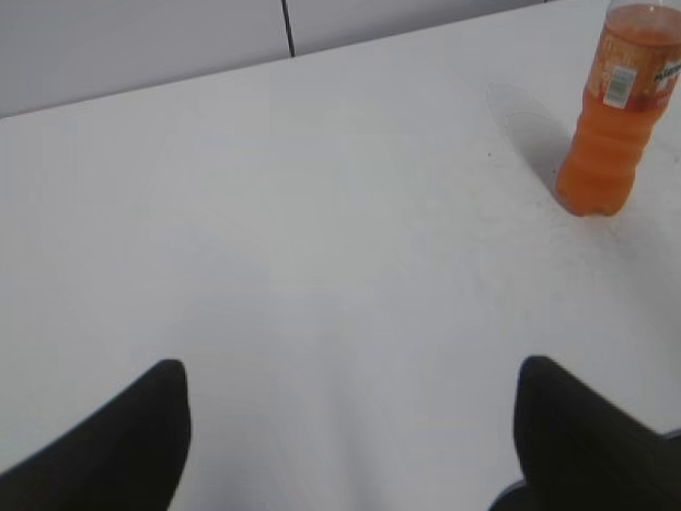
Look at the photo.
The picture puts the point at 524,176 at a depth of 51 cm.
The distance from the point at 524,176 to the point at 287,326 is 27 cm.
The point at 69,353 appears at a camera distance of 43 cm.
